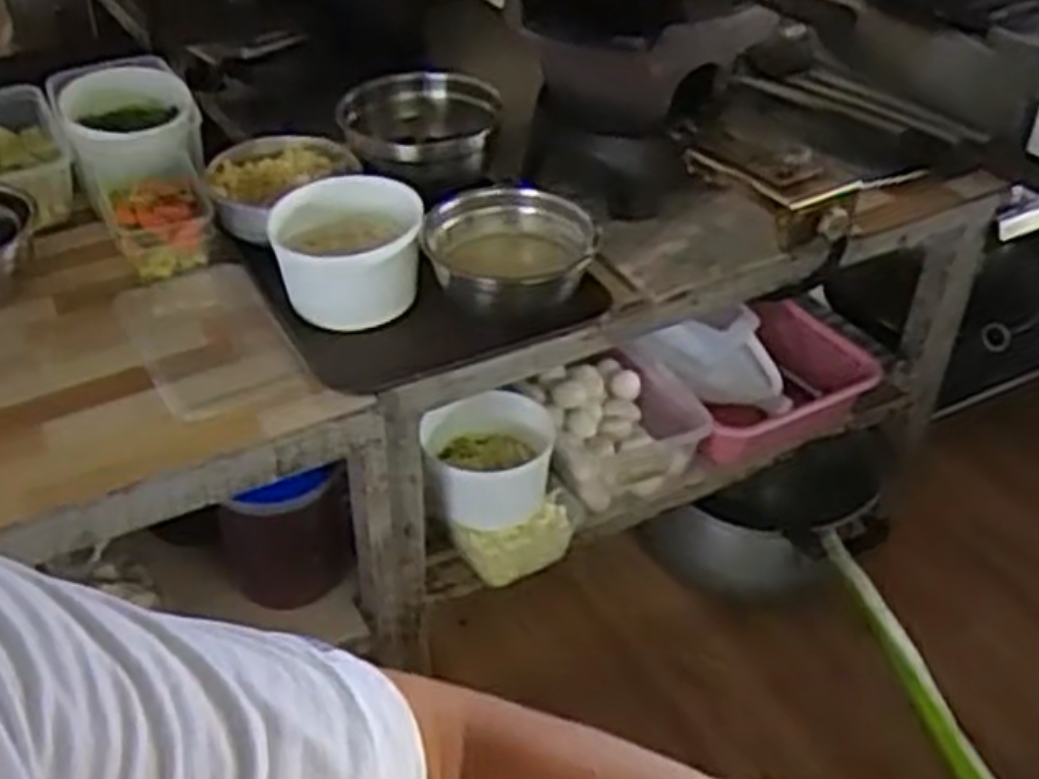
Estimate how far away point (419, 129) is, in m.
1.412
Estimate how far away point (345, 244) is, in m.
1.262
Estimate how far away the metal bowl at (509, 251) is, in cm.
127.7
